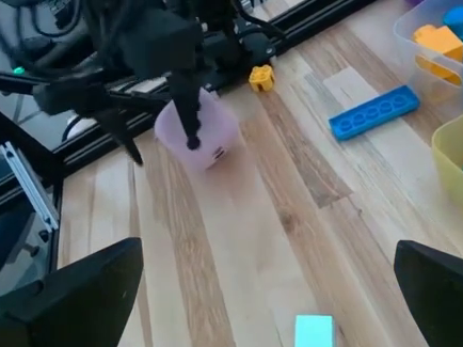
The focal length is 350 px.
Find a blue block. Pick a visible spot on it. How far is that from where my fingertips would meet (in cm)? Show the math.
Where the fingertips would meet: pixel (273, 253), depth ≈ 10.9 cm
Blue block: pixel (395, 103), depth ≈ 39.3 cm
Forward = object depth - fingertip depth = 39.3 - 10.9 = 28.4 cm
Right of the fingertips ≈ 16.7 cm
Down from the fingertips ≈ -12.2 cm
Total distance = sqrt(forward^2 + right^2 + down^2) = sqrt(28.4^2 + 16.7^2 + (-12.2)^2) = 35.1 cm
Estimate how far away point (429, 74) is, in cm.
35.6
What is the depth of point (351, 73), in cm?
46.5
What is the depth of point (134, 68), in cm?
28.0
